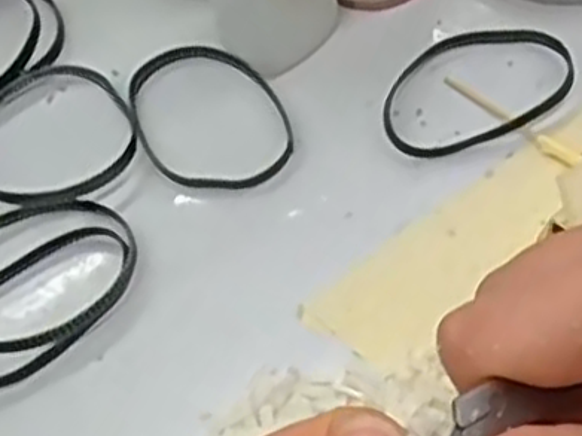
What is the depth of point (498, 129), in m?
0.325
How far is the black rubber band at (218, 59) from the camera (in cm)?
32.4
